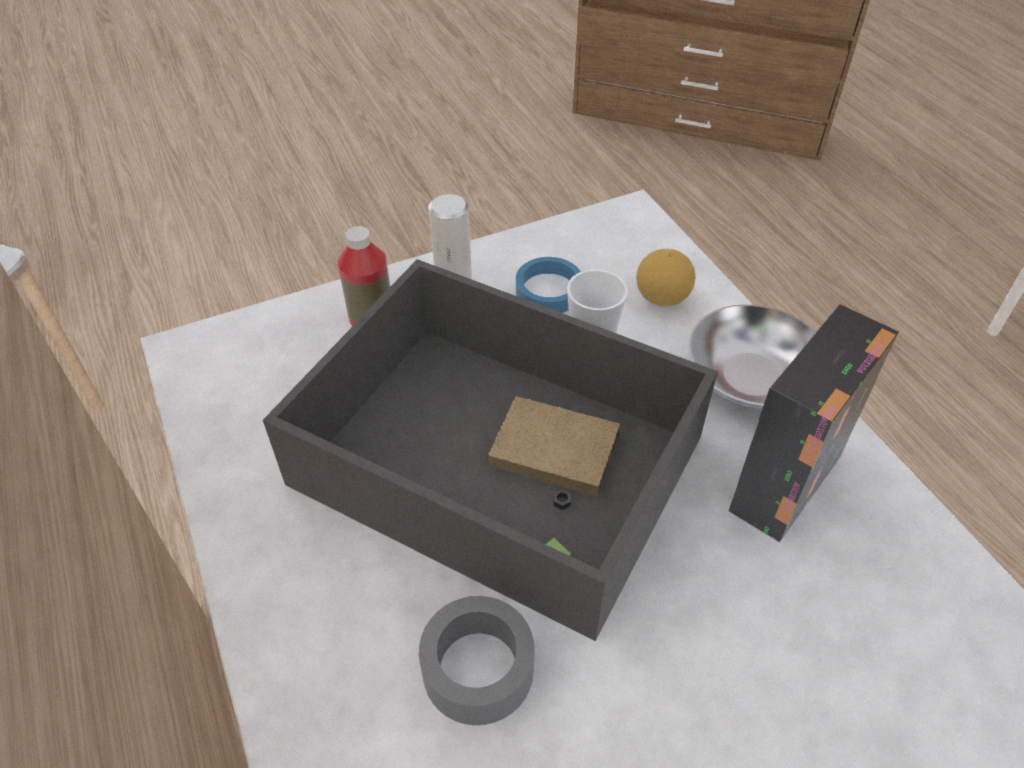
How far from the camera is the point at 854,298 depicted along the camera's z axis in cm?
230.9

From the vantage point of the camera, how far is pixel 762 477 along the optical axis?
0.905 meters

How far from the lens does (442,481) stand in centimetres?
100.5

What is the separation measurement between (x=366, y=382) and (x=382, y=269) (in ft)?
0.500

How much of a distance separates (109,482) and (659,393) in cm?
77.4

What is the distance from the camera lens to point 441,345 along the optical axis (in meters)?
1.152

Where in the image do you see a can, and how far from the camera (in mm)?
[451, 234], 1146 mm

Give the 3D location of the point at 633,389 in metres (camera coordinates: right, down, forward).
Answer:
(0.146, 0.007, 1.036)

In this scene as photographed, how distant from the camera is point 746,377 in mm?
1111

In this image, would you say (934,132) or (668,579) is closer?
(668,579)

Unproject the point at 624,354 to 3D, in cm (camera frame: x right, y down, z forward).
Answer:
(13.1, -3.4, 100.3)

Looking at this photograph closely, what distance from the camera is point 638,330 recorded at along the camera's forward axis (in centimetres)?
117.4

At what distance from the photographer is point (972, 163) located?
272.1 cm

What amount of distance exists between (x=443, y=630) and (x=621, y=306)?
1.474 feet

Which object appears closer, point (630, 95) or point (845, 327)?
point (845, 327)

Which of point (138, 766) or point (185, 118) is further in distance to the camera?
point (185, 118)

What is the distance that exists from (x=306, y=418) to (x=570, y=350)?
32.1 cm

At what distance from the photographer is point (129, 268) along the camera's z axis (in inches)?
94.41
